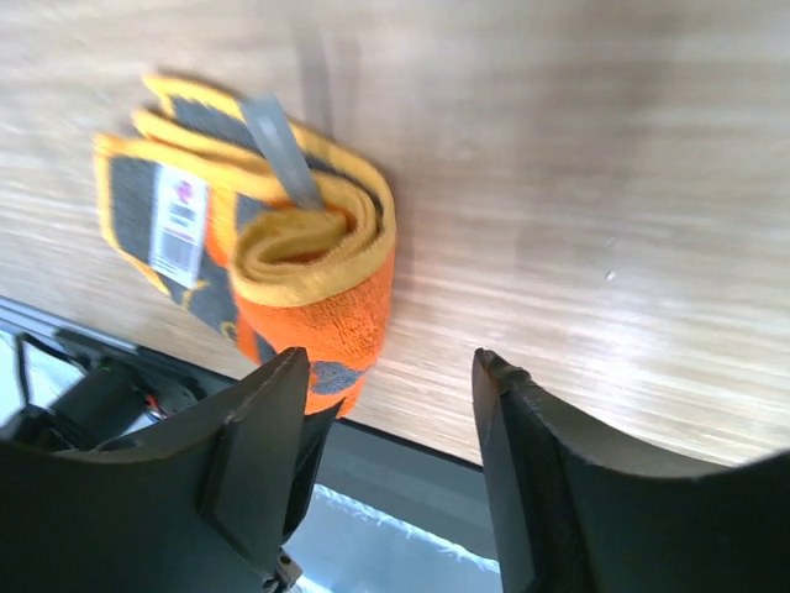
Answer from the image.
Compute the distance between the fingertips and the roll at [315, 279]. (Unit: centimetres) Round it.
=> 3
